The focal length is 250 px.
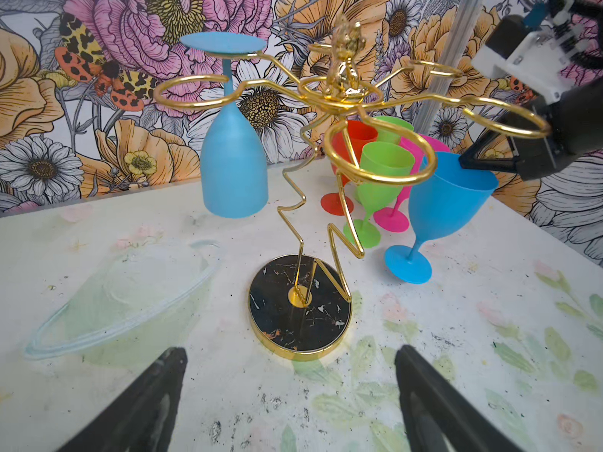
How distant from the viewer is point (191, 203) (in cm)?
53.1

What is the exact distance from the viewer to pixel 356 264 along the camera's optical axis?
463 mm

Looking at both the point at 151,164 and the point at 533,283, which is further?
the point at 151,164

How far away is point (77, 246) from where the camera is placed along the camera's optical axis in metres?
0.424

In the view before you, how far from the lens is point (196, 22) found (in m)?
0.445

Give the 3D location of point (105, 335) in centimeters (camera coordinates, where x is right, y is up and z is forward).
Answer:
(-26.2, -13.6, 33.1)

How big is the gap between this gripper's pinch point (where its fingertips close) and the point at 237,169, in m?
0.217

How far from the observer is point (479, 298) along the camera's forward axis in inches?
17.39

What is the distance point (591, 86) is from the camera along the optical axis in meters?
0.222

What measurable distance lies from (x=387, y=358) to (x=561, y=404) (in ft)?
0.701

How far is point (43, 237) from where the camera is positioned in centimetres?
42.8

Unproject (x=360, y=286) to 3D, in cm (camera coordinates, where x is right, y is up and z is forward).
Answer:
(9.7, -9.4, 43.1)

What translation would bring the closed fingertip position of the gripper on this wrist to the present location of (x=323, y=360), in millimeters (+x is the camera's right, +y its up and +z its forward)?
(32, -118, 248)

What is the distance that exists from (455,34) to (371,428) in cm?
88.1

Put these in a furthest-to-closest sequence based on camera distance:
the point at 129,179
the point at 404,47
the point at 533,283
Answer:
the point at 404,47 > the point at 129,179 > the point at 533,283

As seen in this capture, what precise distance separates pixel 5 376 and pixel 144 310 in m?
0.150

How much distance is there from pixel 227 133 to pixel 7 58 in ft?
1.385

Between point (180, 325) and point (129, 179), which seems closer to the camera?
point (180, 325)

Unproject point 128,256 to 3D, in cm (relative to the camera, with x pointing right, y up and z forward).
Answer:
(-29.6, -4.9, 42.1)

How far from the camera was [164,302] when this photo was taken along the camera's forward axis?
1.220 ft

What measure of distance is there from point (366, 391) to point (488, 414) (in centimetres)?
14.7

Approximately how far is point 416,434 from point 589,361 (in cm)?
49.0

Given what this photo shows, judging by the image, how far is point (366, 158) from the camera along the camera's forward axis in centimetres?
40.1

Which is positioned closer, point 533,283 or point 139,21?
point 139,21

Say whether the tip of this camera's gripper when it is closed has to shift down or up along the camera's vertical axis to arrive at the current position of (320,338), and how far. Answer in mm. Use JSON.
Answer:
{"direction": "down", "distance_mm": 91}

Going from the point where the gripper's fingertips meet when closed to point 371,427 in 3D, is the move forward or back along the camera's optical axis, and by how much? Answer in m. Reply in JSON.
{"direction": "forward", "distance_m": 0.204}

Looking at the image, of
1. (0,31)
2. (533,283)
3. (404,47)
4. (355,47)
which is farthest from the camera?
(404,47)
